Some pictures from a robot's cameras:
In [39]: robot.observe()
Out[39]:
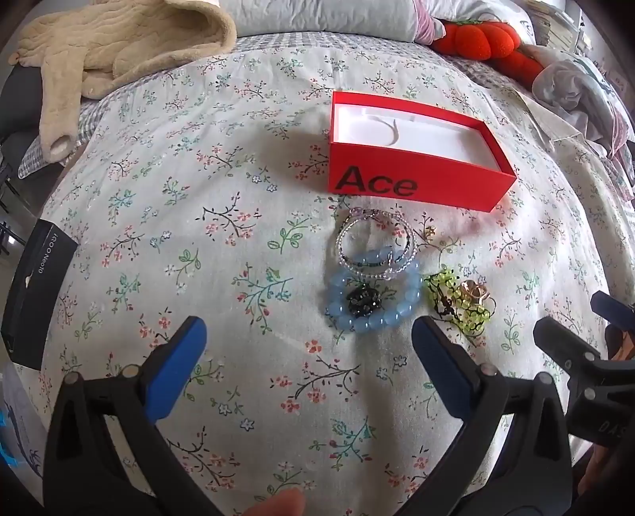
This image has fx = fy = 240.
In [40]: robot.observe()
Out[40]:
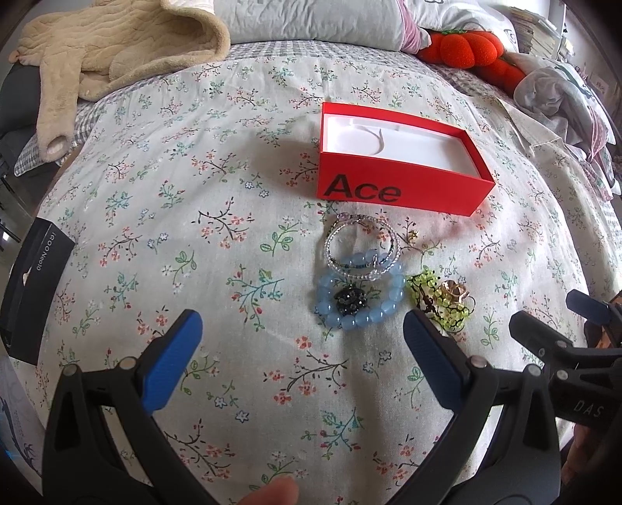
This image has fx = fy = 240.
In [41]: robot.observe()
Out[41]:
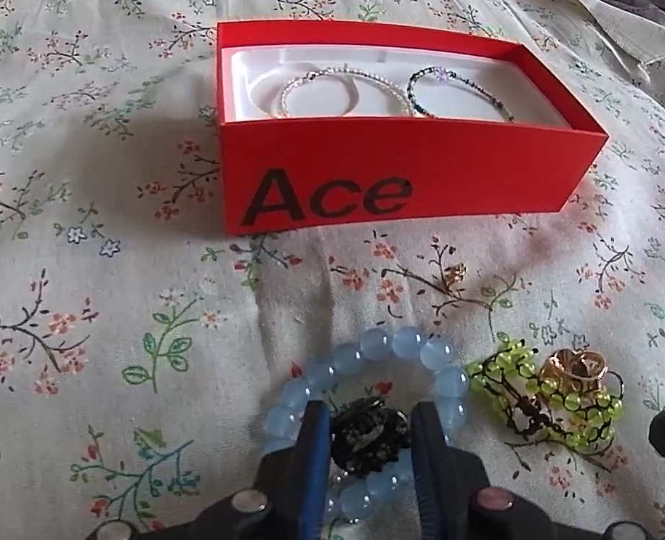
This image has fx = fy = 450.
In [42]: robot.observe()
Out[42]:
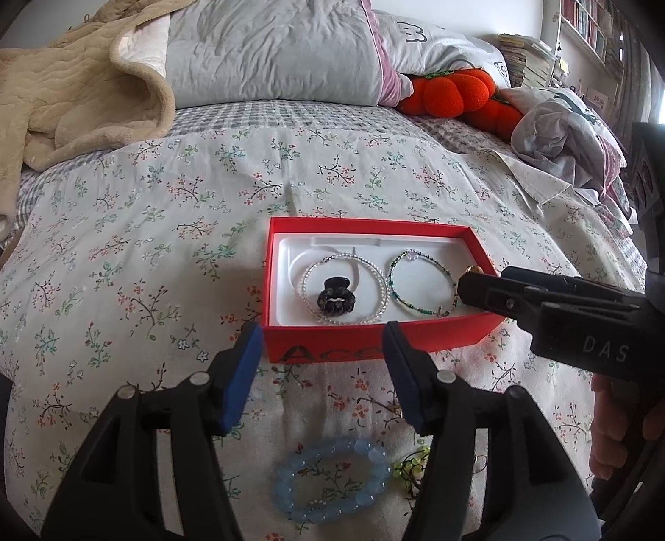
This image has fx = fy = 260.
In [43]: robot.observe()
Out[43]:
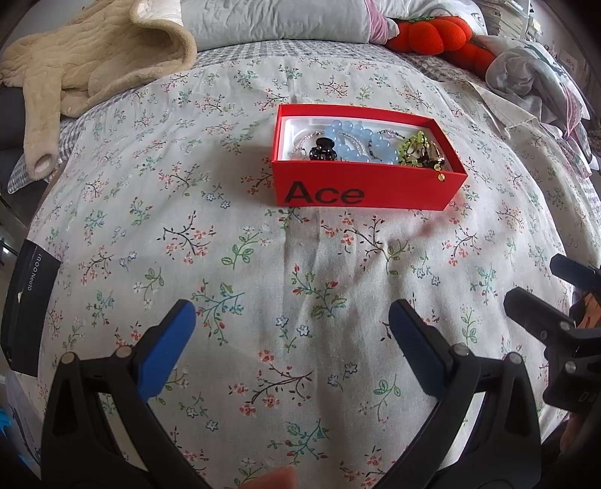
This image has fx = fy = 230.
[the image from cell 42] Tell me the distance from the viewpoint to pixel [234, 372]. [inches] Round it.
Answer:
Its depth is about 3 in.
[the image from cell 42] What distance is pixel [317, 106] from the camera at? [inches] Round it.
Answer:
22 in from the camera.
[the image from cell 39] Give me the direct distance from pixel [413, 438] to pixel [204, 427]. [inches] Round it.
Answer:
I get 5 in.
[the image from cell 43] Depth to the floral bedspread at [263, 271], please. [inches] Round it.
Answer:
Somewhere near 7 in.
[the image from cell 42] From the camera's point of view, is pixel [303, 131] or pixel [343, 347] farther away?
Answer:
Pixel [303, 131] is more distant.
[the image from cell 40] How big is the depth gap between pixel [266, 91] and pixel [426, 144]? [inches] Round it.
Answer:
5 in more distance.
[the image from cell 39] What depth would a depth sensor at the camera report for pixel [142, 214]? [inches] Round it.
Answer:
Roughly 8 in.
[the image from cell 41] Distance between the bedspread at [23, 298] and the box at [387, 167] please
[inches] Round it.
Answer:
The distance is about 6 in.
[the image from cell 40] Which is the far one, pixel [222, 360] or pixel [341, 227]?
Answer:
Pixel [341, 227] sits farther back.
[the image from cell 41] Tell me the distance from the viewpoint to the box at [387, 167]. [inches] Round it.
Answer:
Looks like 7 in.
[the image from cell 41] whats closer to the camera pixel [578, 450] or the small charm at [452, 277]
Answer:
It's pixel [578, 450].
